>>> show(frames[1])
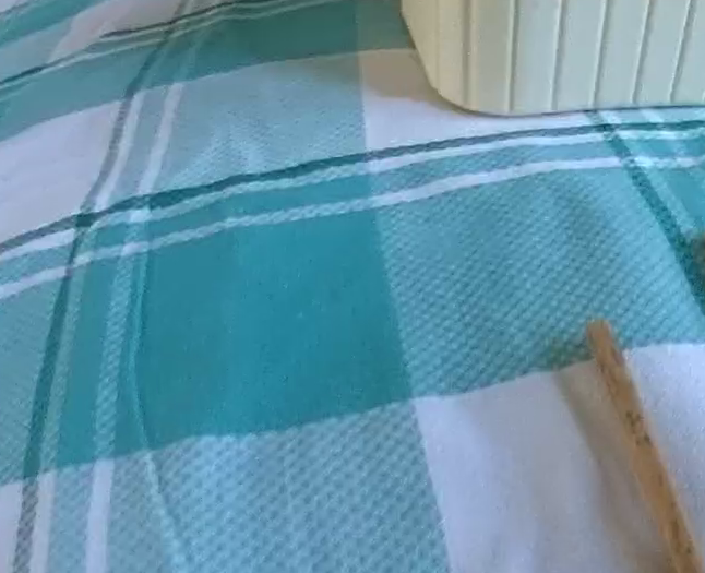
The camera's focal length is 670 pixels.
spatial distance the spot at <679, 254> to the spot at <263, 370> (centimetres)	11.1
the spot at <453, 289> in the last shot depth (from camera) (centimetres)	16.8
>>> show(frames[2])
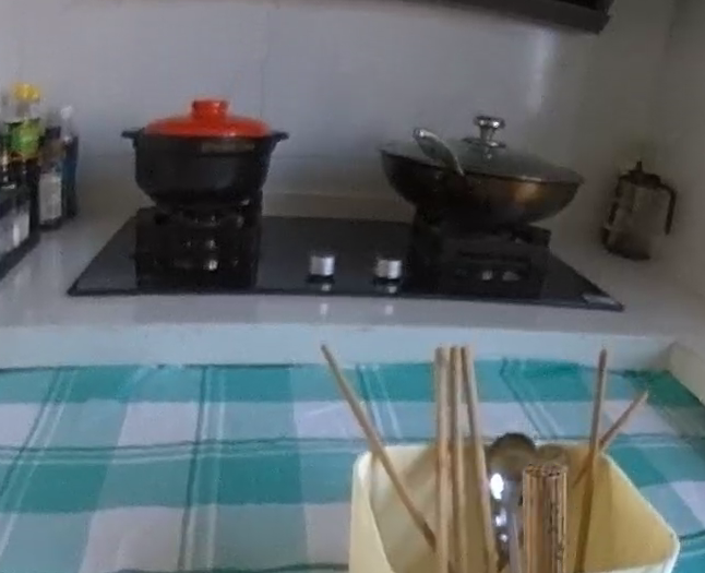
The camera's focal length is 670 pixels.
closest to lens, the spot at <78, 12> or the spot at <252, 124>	spot at <252, 124>
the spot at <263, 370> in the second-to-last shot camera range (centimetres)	15.9
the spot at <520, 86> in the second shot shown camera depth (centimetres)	128.4
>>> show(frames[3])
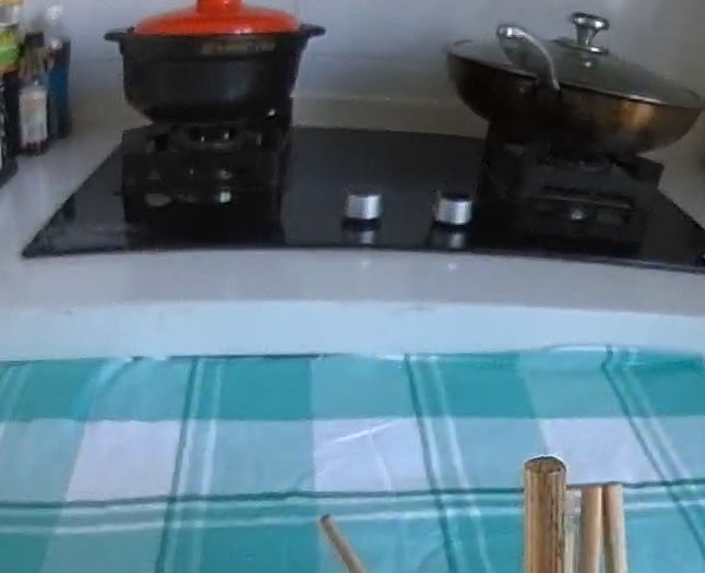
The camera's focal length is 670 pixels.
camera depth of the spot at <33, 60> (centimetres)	86.4
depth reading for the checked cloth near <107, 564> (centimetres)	36.3
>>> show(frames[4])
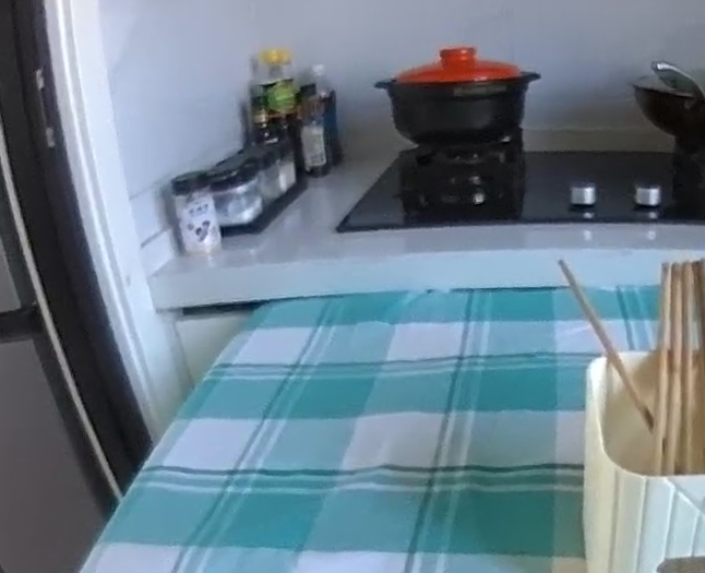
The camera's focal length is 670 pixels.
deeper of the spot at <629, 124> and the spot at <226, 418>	spot at <629, 124>
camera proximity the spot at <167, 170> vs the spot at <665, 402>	spot at <665, 402>
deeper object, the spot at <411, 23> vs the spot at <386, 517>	spot at <411, 23>
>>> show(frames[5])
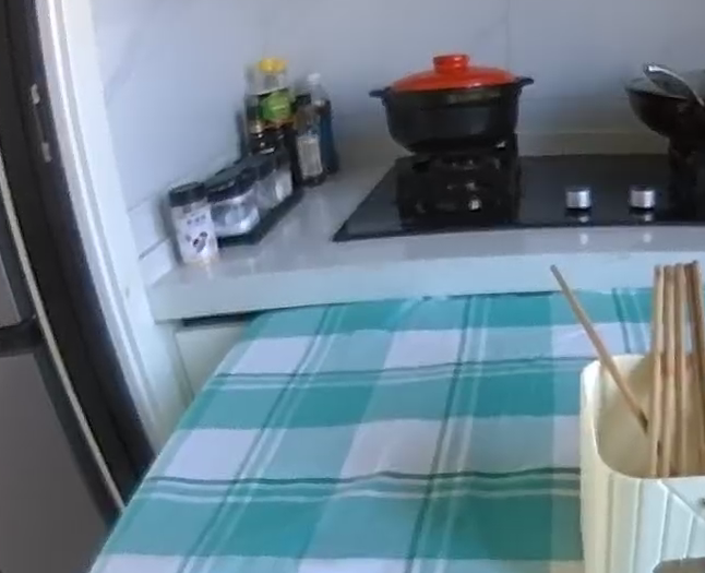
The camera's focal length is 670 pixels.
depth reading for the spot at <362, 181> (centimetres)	123.7
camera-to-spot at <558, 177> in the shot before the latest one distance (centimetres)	104.4
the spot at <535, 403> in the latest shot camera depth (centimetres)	58.5
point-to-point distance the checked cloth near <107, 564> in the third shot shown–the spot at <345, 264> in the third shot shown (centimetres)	32.3
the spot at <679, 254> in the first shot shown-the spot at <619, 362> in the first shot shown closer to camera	spot at <619, 362> in the first shot shown
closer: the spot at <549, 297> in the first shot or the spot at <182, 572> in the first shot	spot at <182, 572> in the first shot
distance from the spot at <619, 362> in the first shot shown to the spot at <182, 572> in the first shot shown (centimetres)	10.5
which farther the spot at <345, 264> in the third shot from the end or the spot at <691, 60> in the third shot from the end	spot at <691, 60> in the third shot from the end
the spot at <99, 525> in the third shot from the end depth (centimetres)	39.0
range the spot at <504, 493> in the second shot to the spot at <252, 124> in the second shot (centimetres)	73.0
